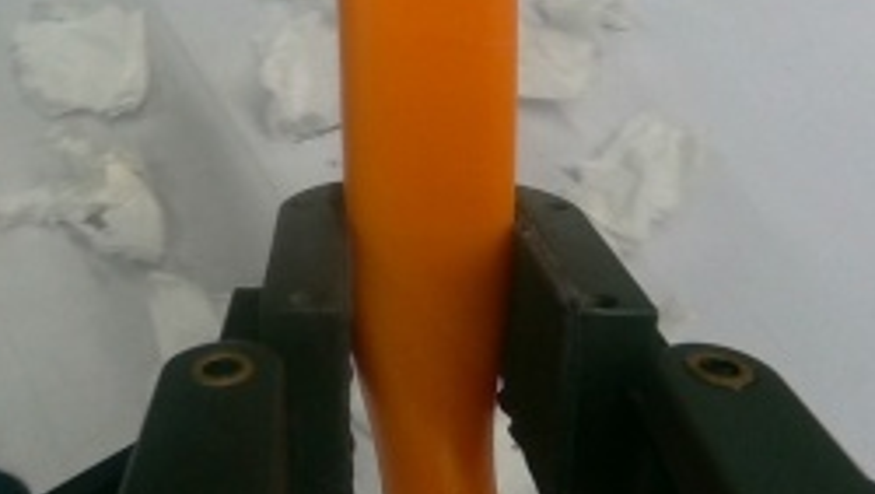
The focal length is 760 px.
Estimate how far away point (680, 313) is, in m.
0.241
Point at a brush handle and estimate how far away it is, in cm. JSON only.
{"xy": [428, 85], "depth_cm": 8.8}
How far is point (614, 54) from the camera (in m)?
0.290
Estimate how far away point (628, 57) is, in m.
0.290
